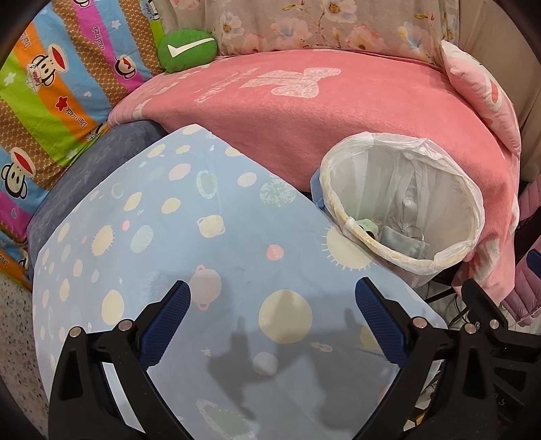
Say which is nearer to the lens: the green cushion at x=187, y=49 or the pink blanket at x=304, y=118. the pink blanket
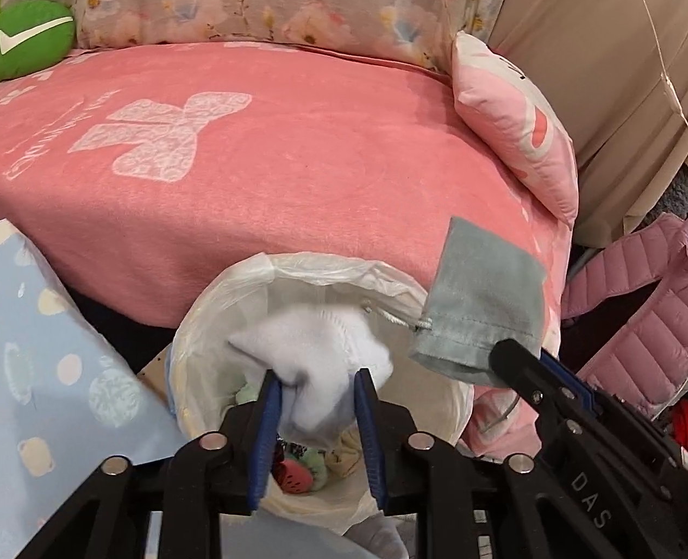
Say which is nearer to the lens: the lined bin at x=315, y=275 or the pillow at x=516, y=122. the lined bin
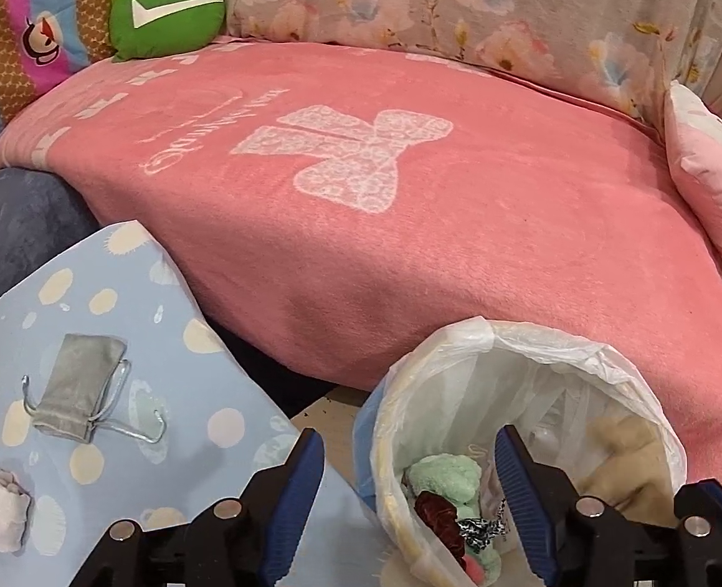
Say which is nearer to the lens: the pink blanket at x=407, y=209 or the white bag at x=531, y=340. the white bag
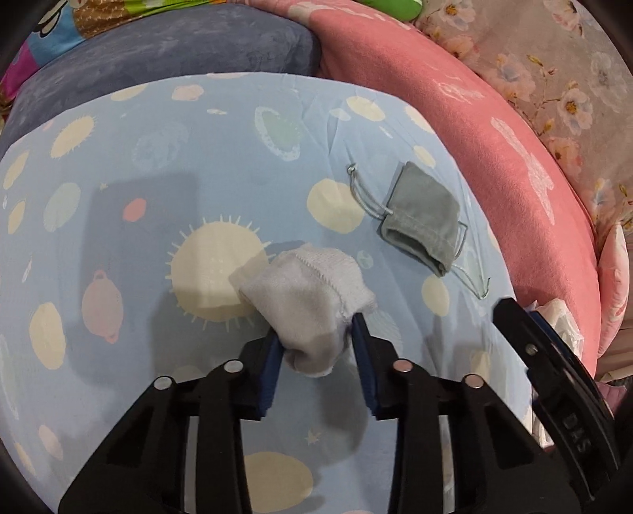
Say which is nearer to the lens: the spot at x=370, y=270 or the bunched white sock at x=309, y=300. the bunched white sock at x=309, y=300
